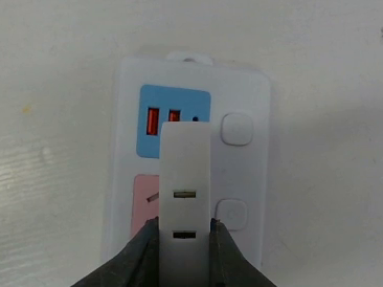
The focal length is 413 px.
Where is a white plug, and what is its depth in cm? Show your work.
Pixel: (185, 158)
Edges: (159, 215), (209, 215)
Size in the image = 209 - 159 = 50 px
Real size: about 1.6 cm
Distance from the camera = focal length * real size / size in the image = 413 * 1.6 / 50 = 13.2 cm
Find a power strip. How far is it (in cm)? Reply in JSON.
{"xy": [244, 179], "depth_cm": 19.9}
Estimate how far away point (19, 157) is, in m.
0.204
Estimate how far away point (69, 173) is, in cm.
21.0
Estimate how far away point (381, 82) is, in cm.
25.4
